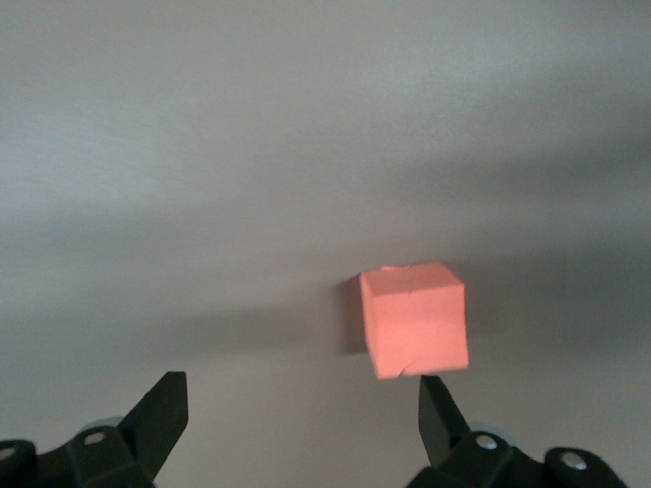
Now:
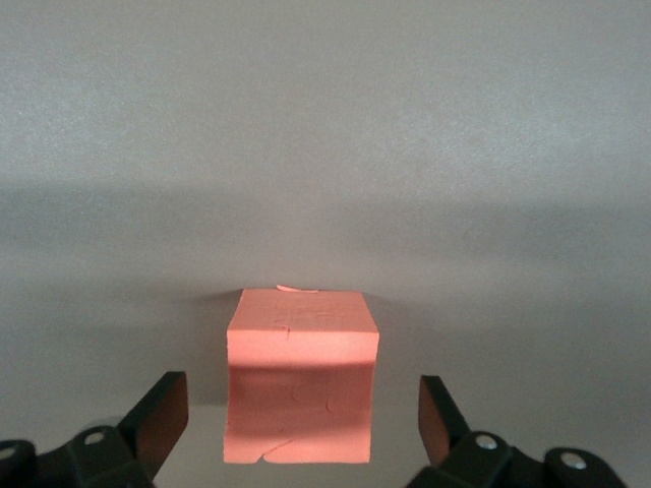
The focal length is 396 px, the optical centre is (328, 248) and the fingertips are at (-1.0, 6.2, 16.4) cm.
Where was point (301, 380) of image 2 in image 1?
[420, 321]
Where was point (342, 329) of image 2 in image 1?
[441, 285]
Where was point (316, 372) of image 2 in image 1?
[428, 314]
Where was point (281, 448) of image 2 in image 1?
[412, 365]
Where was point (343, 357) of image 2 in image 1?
[443, 303]
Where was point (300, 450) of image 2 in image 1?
[424, 364]
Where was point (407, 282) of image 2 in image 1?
[470, 249]
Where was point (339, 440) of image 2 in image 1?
[448, 355]
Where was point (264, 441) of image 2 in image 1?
[402, 362]
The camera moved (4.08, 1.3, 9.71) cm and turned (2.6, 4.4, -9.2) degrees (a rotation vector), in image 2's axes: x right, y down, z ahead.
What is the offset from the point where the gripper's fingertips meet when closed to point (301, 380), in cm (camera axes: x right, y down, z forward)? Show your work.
Same point in image 1: (420, 321)
Lens distortion: small
Without the rotation = (420, 321) rotated by (-2.6, -4.4, 9.2) degrees = (375, 350)
Parallax in x = 375 - 301 = 74 px
Pixels from centre = 375 - 328 = 47 px
Depth = (focal length * move right - pixels from centre * move ahead) / parallax = (396 * 4.08 - 47 * 9.71) / 74 = (1615.68 - 456.37) / 74 = 1159.31 / 74 = 15.7 cm
Right of the camera = (x - centre x) * depth / focal length = (301 - 328) * 15.7 / 396 = -1.1 cm
Down from the camera = (y - centre y) * depth / focal length = (380 - 248) * 15.7 / 396 = 5.2 cm
Offset = (right, down, depth) - fingertips = (-1.1, 5.2, 15.7) - (-1.0, 6.2, 16.4) = (-0.1, -1.0, -0.7) cm
Between the fingers? maybe
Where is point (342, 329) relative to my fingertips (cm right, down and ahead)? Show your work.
Same point in image 1: (441, 285)
Lens distortion: small
Without the rotation = (441, 285) rotated by (-2.6, -4.4, 9.2) degrees = (401, 317)
Parallax in x = 401 - 342 = 59 px
Pixels from centre = 401 - 328 = 73 px
Depth = (focal length * move right - pixels from centre * move ahead) / parallax = (396 * 4.08 - 73 * 9.71) / 59 = (1615.68 - 708.83) / 59 = 906.85 / 59 = 15.4 cm
Right of the camera = (x - centre x) * depth / focal length = (342 - 328) * 15.4 / 396 = 0.5 cm
Down from the camera = (y - centre y) * depth / focal length = (329 - 248) * 15.4 / 396 = 3.2 cm
Offset = (right, down, depth) - fingertips = (0.5, 3.2, 15.4) - (-1.0, 6.2, 16.4) = (1.5, -3.0, -1.0) cm
Between the fingers? no
